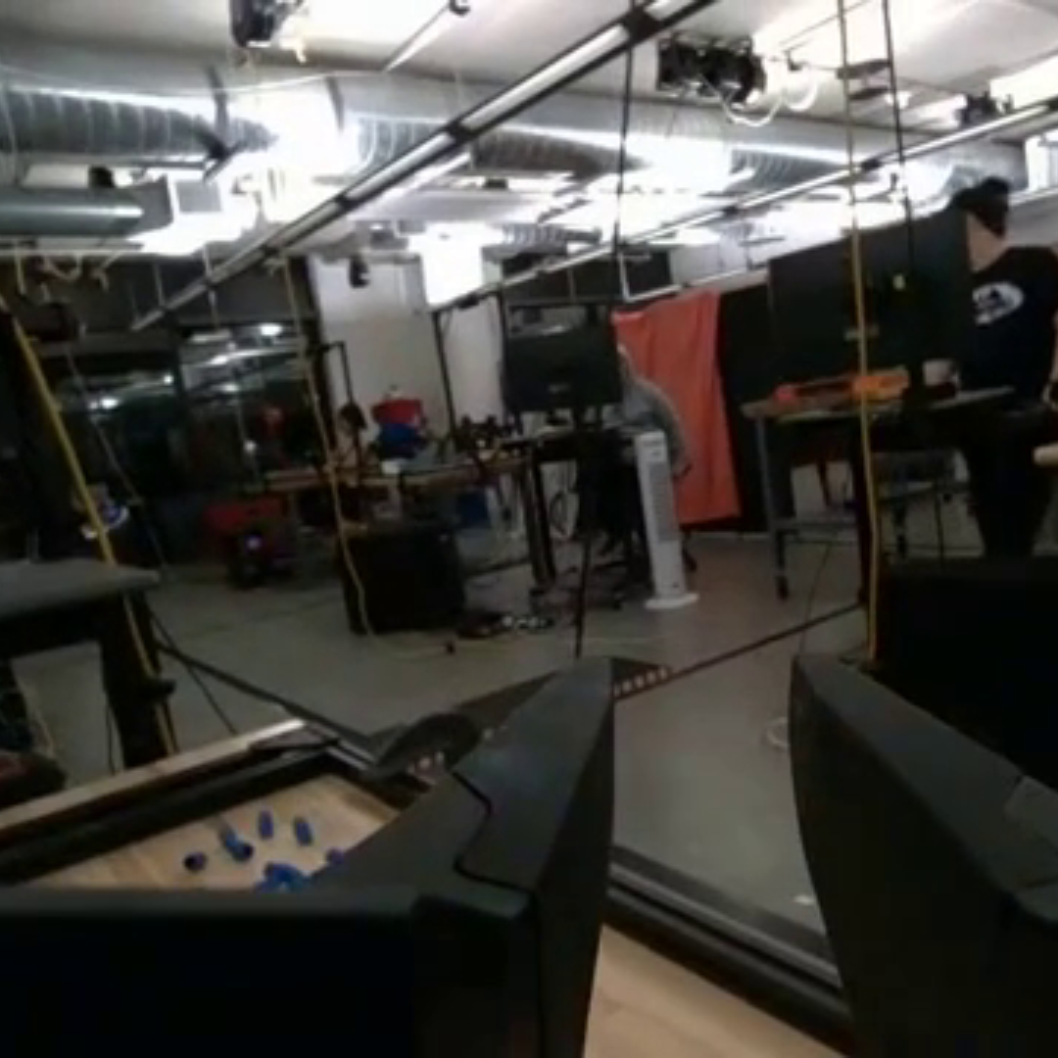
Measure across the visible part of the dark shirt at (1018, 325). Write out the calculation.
Actual size ~ 43.8 cm
Edge pixels: (1009, 386), (1031, 247)
Size in pixels = sqrt((1031 - 1009)**2 + (386 - 247)**2) = 141 px
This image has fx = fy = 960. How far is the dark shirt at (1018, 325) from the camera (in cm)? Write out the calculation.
Depth = focal length * actual size / size in pixels = 960 * 43.8 / 141 = 298.2 cm
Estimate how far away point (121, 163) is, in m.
3.937
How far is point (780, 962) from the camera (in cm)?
42.8
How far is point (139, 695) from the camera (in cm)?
153.8
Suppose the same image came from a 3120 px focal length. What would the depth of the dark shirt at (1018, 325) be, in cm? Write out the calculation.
Depth = focal length * actual size / size in pixels = 3120 * 43.8 / 141 = 969.2 cm
